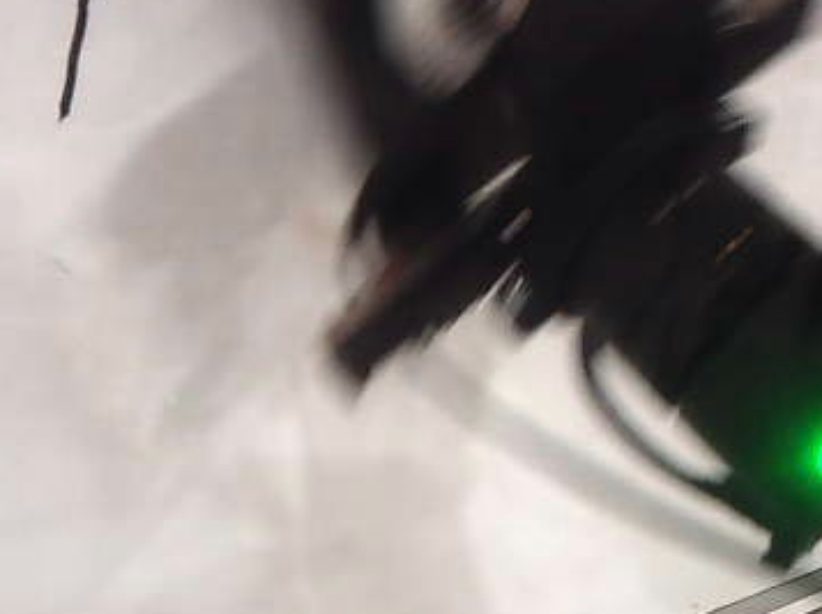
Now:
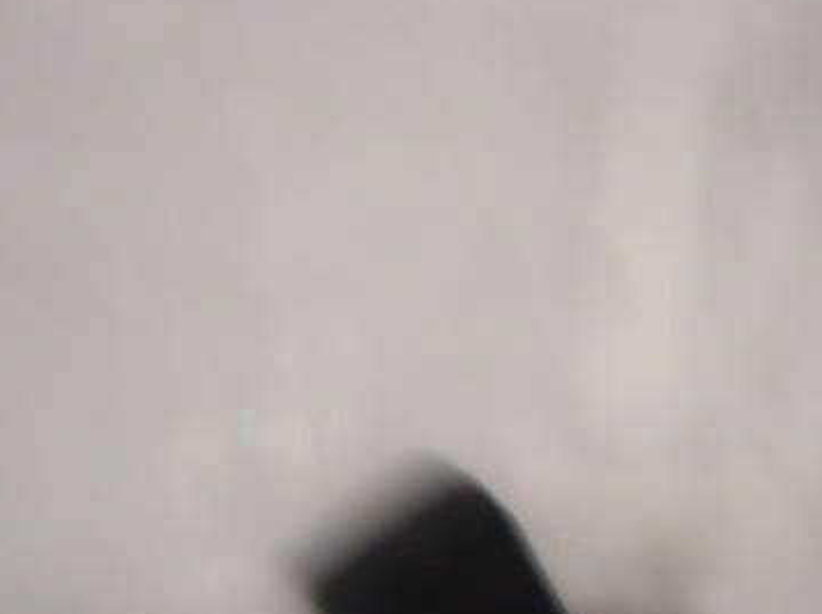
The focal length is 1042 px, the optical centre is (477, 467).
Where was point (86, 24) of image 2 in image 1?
out of view
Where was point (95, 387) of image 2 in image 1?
out of view
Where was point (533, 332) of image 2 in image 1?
out of view
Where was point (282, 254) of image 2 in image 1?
out of view
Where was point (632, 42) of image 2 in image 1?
out of view
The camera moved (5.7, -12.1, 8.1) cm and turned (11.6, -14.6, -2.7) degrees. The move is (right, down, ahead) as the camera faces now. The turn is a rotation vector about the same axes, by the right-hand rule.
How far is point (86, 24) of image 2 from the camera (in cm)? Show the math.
Same point in image 1: out of view, so can't triangulate
Depth by eye ≈ 20.6 cm
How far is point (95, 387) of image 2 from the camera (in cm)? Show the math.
Same point in image 1: out of view, so can't triangulate
Depth by eye ≈ 22.7 cm
